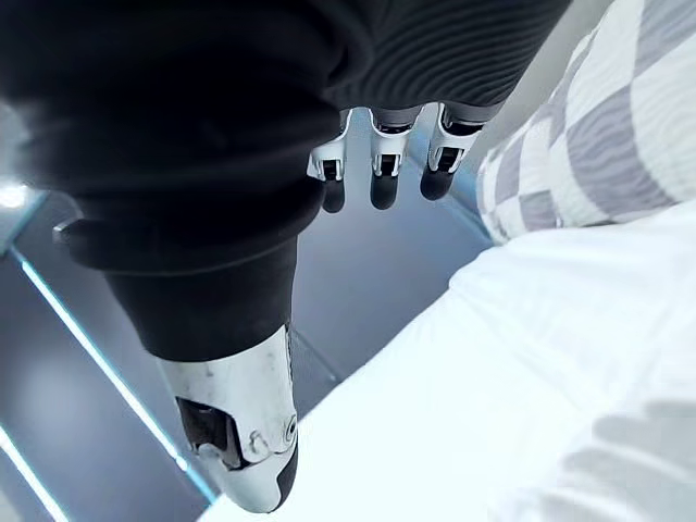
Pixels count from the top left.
**Distance of the surface at column 207, row 249 from the lens in inches? Reply in plain English.**
The surface at column 207, row 249 sits about 2.0 inches away.

**Distance of the surface at column 497, row 40 from the lens in inches? Reply in plain English.**
Its depth is about 2.6 inches.

**how far between the surface at column 231, row 470 and the surface at column 472, row 81
(in inches) Reply in plain English.**
Estimated: 4.1 inches.

**Measure the straight-line distance from the surface at column 225, row 362 to the surface at column 207, row 249. (in inches) Reply in plain English.**
0.9 inches or so.

**Between the surface at column 505, row 54 and the surface at column 497, row 40, what's the distance in inches? Reply in plain English.**
0.2 inches or so.

